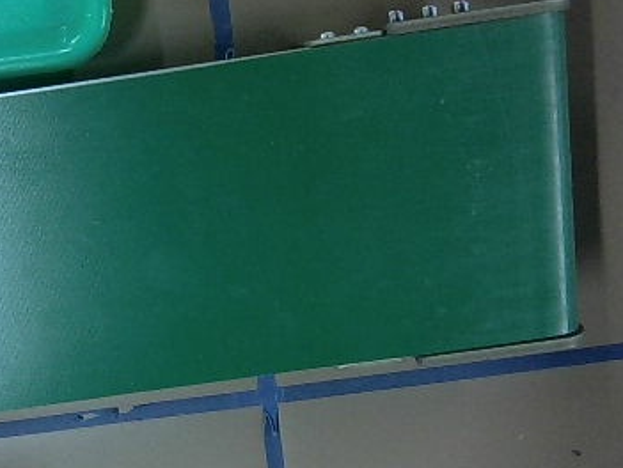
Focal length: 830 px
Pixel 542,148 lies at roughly 0.383 m from the camera.
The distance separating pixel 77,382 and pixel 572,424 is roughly 0.288 m.
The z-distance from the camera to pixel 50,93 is 0.355 m.
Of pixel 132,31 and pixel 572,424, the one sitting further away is pixel 572,424.
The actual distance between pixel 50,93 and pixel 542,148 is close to 0.219 m.
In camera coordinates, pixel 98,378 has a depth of 0.386 m.
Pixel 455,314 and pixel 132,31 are 0.214 m apart.
